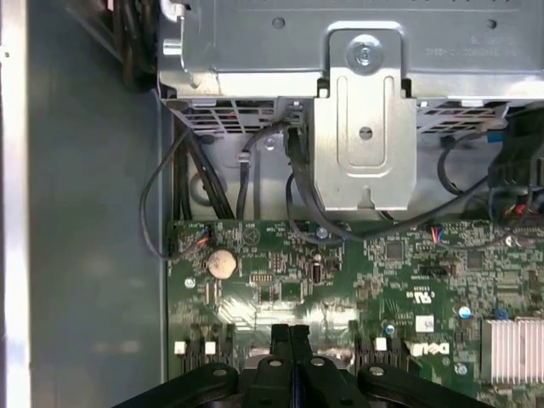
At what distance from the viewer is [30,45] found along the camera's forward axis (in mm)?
95

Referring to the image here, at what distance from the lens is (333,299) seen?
0.24 m

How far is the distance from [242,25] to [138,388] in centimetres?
20.4

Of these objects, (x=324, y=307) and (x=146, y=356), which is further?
(x=324, y=307)

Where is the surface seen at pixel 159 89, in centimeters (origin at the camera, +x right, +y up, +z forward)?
(-5.3, 5.6, 16.0)

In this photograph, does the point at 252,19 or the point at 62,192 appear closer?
the point at 62,192

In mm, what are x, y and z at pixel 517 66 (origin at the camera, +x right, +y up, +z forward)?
(117, 67, 158)

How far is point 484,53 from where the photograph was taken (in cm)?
15.7

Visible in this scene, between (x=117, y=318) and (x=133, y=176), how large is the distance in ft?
0.25

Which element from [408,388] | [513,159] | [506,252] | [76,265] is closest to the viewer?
[408,388]

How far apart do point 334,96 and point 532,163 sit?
0.10 metres

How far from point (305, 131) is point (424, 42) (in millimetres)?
68

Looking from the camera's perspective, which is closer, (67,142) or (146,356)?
(67,142)

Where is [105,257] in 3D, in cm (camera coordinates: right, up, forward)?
(-7.4, -2.2, 15.1)

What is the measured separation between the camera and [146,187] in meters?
0.20

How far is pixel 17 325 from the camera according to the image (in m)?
0.09

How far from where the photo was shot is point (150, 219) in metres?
0.21

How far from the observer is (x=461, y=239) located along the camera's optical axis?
240mm

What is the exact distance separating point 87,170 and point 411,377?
0.456 ft

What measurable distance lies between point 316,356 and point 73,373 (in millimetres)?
88

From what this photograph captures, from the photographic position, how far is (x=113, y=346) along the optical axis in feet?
0.54

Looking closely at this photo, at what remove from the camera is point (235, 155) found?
255mm

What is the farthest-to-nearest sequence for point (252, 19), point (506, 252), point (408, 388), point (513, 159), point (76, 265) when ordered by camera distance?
point (506, 252), point (513, 159), point (252, 19), point (76, 265), point (408, 388)
